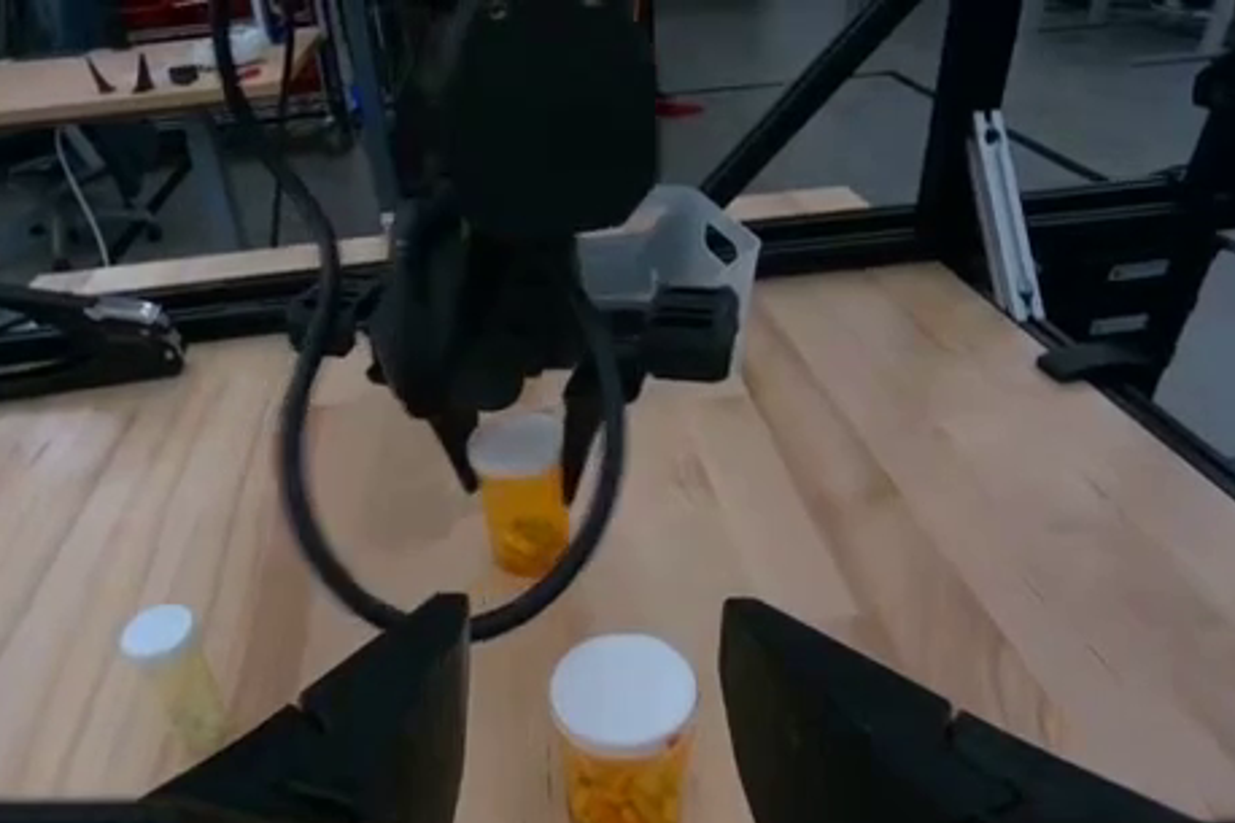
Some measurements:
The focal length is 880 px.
Side to side, the width of the white cap @ (624, 689) is about 4 centimetres.
